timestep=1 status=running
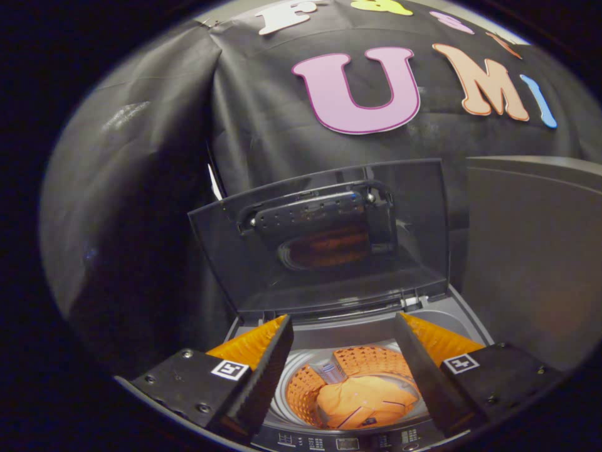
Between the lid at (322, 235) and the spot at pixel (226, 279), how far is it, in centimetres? Around 17.2 cm.
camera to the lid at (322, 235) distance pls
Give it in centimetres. It's roughly 25.7 cm from the lens.
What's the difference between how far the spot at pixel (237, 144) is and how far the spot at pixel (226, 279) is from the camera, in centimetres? The spot at pixel (237, 144) is farther by 15.6 cm.
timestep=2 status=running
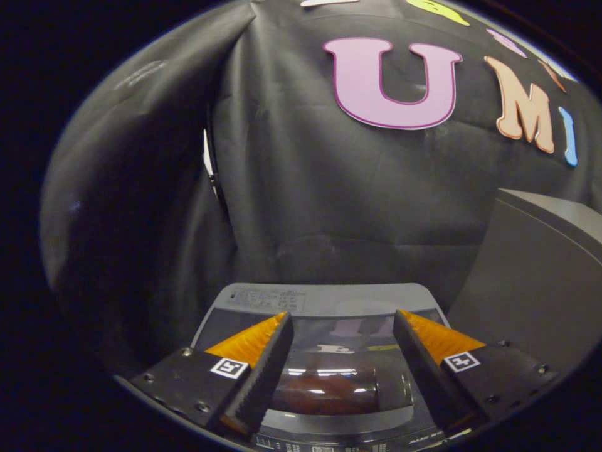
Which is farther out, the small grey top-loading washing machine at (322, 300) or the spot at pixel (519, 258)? That would be the small grey top-loading washing machine at (322, 300).
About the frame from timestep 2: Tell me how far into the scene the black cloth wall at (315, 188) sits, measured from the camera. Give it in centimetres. Around 31.9 cm.
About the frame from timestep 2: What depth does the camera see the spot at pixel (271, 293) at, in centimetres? I'd estimate 31.7 cm.
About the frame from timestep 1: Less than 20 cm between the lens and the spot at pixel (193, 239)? Nope
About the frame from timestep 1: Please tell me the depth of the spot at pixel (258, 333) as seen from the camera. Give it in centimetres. About 11.4 cm.
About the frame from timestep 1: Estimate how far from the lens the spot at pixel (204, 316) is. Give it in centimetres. 38.4 cm, roughly.
